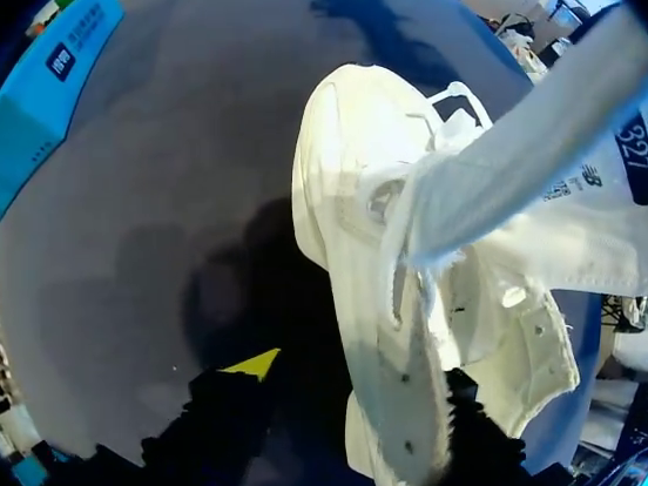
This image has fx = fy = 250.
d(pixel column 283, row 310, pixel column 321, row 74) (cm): 19
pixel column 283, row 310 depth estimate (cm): 15
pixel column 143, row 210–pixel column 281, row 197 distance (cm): 11
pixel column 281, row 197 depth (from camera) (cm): 16
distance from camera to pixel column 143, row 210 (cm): 15
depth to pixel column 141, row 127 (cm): 16
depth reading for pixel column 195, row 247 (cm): 15
